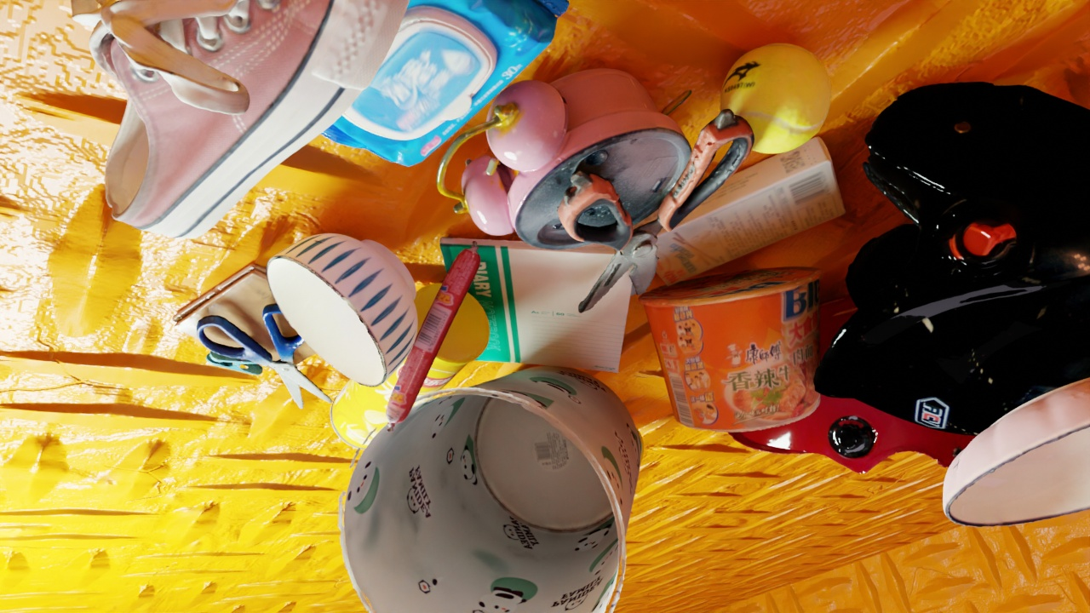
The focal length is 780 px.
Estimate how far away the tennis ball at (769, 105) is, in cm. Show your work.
Edge pixels: (720, 99), (830, 99)
True span across the view ≈ 6.7 cm
Span in the image = 830 − 720 = 110 px
Depth = focal length × true span / span in the image = 780 × 6.7 / 110 = 47.5 cm
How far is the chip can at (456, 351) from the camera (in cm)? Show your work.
Edge pixels: (470, 294), (351, 447)
True span across the view ≈ 17.2 cm
Span in the image = √((470 − 351)² + (447 − 294)²) = 194 px
Depth = focal length × true span / span in the image = 780 × 17.2 / 194 = 69.2 cm
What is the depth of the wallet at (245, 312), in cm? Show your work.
Edge pixels: (240, 269), (296, 364)
True span across the view ≈ 9.0 cm
Span in the image = √((296 − 240)² + (364 − 269)²) = 110 px
Depth = focal length × true span / span in the image = 780 × 9.0 / 110 = 63.8 cm
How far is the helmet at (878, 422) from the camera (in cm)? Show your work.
Edge pixels: (820, 332), (973, 437)
True span across the view ≈ 18.2 cm
Span in the image = √((973 − 820)² + (437 − 332)²) = 186 px
Depth = focal length × true span / span in the image = 780 × 18.2 / 186 = 76.3 cm
